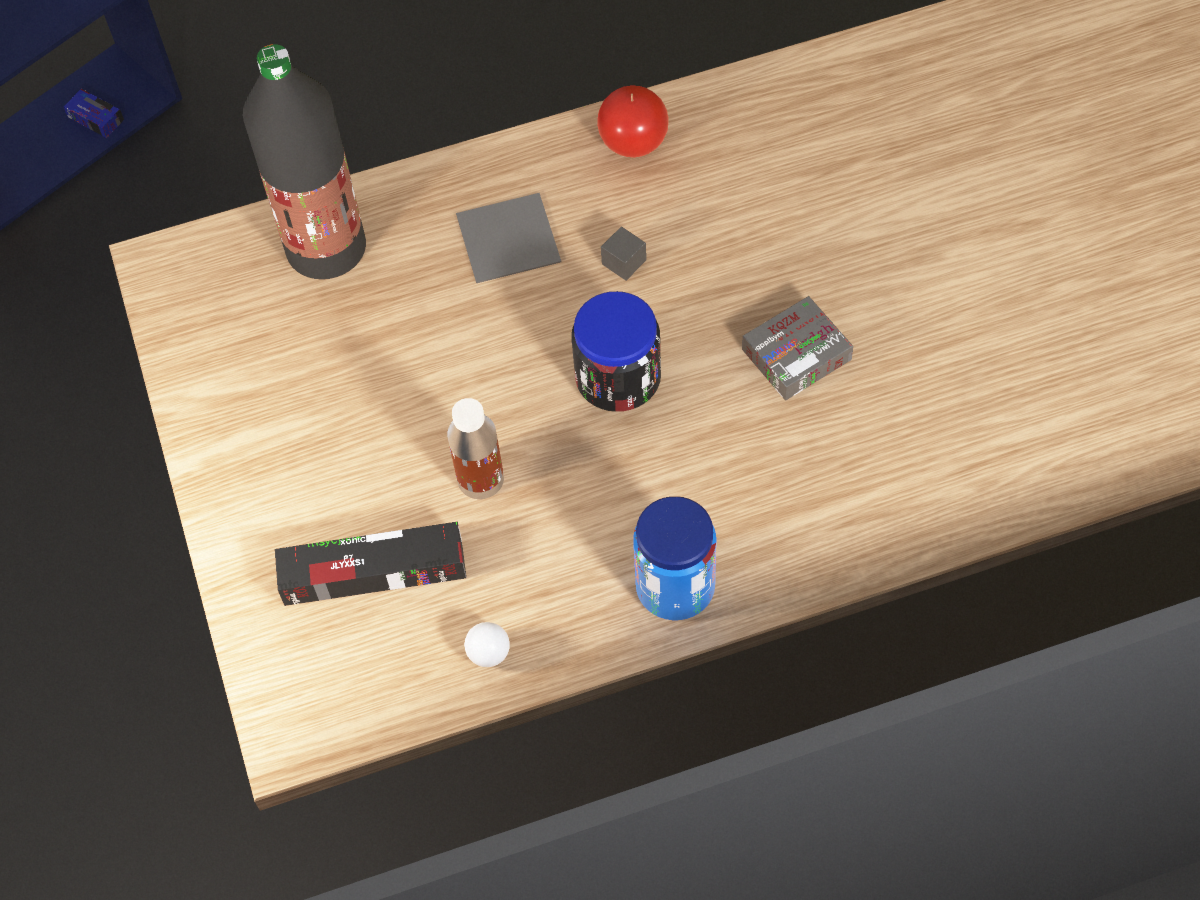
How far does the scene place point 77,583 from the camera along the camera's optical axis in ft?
9.046

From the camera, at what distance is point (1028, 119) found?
7.138 ft

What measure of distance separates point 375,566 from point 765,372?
449 mm

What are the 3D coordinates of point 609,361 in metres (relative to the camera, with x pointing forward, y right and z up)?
(1.931, 0.009, 0.087)

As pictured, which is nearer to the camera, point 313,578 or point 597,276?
point 313,578

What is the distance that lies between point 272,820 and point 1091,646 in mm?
1289

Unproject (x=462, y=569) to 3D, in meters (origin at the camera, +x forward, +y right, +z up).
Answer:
(1.912, -0.134, -0.116)

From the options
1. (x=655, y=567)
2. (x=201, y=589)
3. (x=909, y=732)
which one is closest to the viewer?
(x=909, y=732)

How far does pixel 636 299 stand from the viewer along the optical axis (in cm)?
196.0

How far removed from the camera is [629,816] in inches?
63.29

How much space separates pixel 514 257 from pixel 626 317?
0.212m

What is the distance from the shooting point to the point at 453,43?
3205 millimetres

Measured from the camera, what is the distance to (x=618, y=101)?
2.122 meters

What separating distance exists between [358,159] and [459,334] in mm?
1108

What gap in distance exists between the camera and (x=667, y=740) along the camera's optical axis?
8.562ft

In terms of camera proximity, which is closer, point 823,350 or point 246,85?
point 823,350

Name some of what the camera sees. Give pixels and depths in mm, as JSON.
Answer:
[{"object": "ball", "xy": [487, 644], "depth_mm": 1851}, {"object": "jar", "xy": [675, 558], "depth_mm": 1795}]

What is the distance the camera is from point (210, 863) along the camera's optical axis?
2.553 meters
